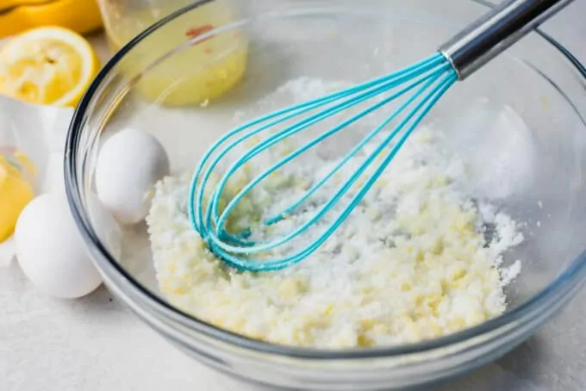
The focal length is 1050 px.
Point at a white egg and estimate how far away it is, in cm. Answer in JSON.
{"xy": [61, 245], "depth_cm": 47.1}
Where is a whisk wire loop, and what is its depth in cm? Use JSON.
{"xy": [248, 248], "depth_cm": 48.4}
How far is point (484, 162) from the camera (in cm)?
54.0
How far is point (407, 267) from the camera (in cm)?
48.4
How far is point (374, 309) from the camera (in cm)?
45.9
